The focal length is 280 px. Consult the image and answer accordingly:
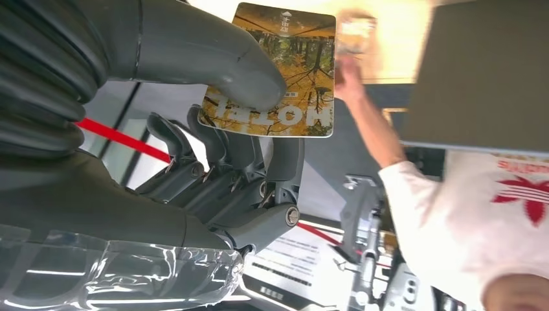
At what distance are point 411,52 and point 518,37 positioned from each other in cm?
18.7

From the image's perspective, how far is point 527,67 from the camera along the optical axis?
0.239m

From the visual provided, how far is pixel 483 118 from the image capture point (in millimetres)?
217

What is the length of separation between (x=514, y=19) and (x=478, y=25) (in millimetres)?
31

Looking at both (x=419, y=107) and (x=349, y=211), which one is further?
(x=349, y=211)

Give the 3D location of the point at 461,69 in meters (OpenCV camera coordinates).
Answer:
(0.181, -0.087, 0.266)

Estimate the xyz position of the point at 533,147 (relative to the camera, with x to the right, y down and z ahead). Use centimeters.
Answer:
(17.6, -0.8, 18.7)

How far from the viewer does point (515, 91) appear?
0.225 m

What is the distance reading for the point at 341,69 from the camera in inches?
18.66

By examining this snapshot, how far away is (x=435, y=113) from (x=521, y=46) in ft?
0.389

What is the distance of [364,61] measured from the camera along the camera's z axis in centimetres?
49.9

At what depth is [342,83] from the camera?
0.489m

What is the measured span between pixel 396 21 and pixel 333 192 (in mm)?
3908

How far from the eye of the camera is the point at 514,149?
190 millimetres

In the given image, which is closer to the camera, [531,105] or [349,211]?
[531,105]

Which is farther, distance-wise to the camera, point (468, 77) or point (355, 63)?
point (355, 63)

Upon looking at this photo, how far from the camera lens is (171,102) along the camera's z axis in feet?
9.651
